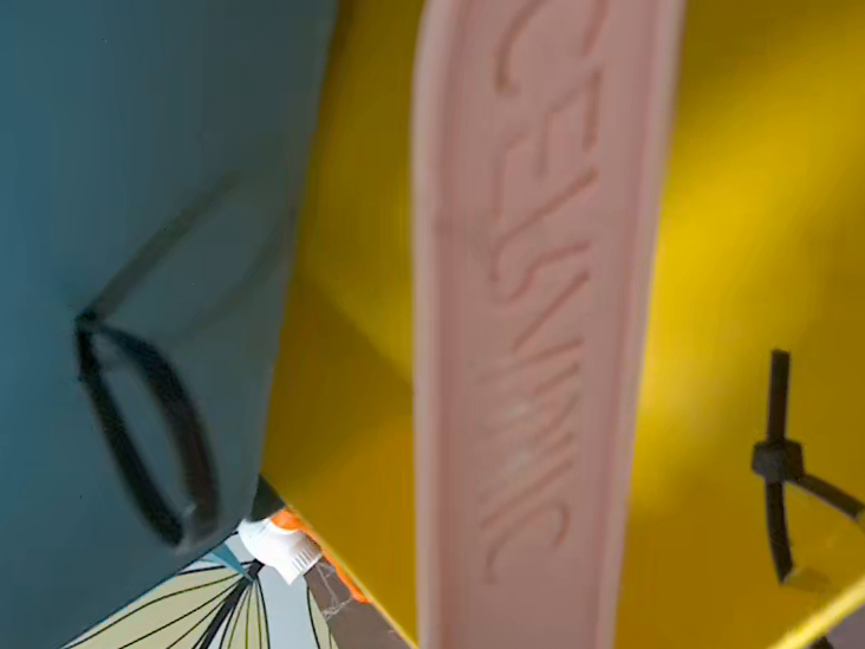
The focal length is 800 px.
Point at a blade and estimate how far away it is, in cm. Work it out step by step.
Position in the image: (527, 290)
Opposite edges: (414, 369), (638, 394)
Span in the image = √((638 - 414)² + (394 - 369)²) = 225 px
True span ≈ 1.9 cm
Depth = focal length × true span / span in the image = 800 × 1.9 / 225 = 6.8 cm
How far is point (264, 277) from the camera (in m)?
0.143
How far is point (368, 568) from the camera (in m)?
0.211
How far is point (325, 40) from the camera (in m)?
0.115
